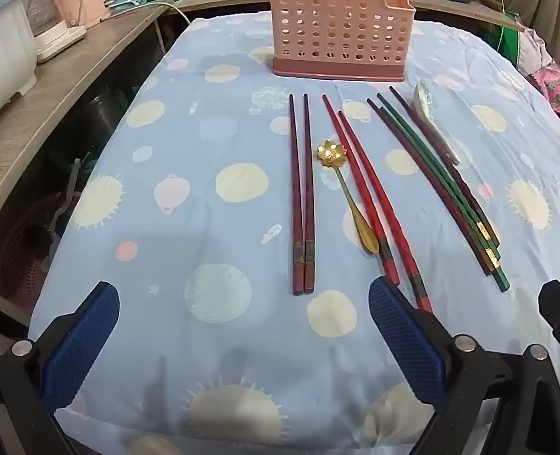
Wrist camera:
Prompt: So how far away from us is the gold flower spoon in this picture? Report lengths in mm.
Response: 256 mm

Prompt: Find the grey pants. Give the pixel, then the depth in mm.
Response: not in frame

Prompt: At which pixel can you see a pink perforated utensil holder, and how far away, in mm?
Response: x=338, y=23, 300 mm

